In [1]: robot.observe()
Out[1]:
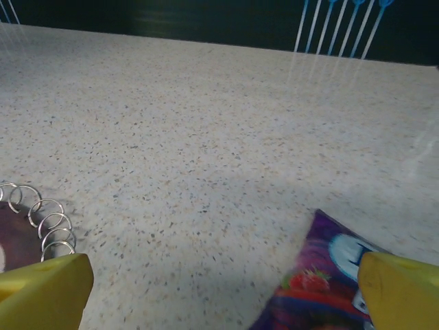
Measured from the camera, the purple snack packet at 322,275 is 0.149 m away.
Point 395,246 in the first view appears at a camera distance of 0.196 m.
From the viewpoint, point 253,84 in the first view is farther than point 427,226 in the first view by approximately 0.152 m.
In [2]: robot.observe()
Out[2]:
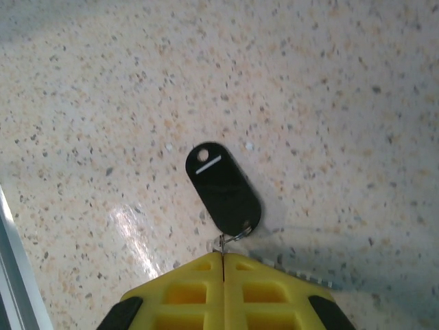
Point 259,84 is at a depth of 0.136 m.
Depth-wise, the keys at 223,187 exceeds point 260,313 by 0.066 m.
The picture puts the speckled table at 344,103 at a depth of 0.122 m.
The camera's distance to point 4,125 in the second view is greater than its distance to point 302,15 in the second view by 0.034 m.
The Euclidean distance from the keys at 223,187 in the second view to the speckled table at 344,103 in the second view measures 0.067 m.
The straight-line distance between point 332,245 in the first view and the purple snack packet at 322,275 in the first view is 0.024 m.
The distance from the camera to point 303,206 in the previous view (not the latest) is 0.219 m.
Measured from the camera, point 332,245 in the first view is 0.164 m away.
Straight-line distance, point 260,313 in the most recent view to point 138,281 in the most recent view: 0.083 m.
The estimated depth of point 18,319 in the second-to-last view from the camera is 0.063 m.
